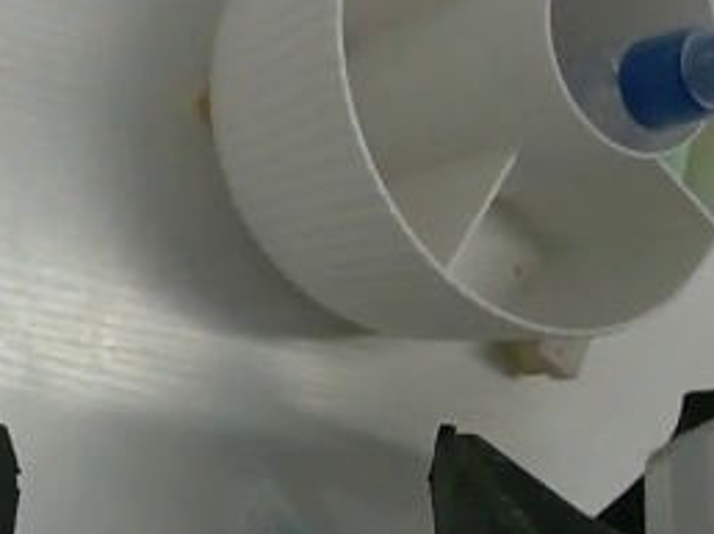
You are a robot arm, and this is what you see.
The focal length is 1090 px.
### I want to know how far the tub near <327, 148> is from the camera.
27.3 centimetres

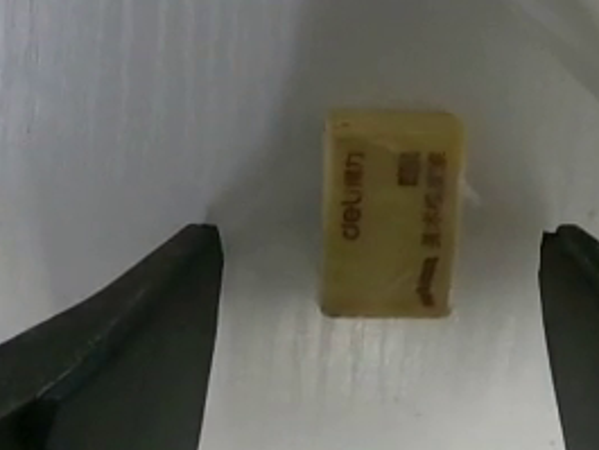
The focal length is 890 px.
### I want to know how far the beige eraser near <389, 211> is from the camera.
13.6 centimetres

